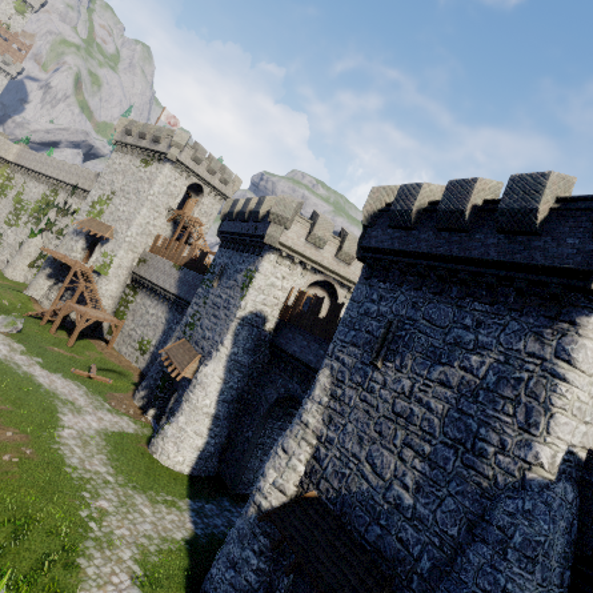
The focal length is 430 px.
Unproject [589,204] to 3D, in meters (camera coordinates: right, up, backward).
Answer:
(7.67, 2.40, -10.18)

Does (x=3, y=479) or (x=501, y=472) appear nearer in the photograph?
(x=501, y=472)

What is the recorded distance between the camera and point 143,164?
1914 inches

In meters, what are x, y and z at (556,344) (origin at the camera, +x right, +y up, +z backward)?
(6.57, -1.20, -10.24)

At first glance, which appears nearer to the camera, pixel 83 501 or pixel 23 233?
pixel 83 501

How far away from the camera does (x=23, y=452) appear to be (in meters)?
21.7

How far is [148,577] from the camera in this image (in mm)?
16951

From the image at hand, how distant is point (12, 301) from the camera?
151 ft

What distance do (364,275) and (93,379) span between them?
26.2m

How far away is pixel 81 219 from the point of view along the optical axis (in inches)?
2001

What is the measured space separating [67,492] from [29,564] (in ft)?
15.2

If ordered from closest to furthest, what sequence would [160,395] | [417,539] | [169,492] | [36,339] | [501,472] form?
[501,472] → [417,539] → [169,492] → [160,395] → [36,339]

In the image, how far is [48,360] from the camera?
3530 centimetres

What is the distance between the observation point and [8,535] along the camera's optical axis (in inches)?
646

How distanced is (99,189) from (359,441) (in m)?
47.1

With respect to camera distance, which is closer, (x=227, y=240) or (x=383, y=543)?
(x=383, y=543)

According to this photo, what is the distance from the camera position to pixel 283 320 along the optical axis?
27.9 metres

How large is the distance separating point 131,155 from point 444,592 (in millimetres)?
50759

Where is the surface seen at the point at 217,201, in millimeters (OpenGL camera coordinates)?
(-9613, 12122, -54199)

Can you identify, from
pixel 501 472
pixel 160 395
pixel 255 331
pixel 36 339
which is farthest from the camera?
pixel 36 339

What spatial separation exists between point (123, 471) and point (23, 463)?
4478 millimetres

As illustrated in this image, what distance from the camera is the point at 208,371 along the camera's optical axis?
26.9m

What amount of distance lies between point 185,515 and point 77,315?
2500 centimetres
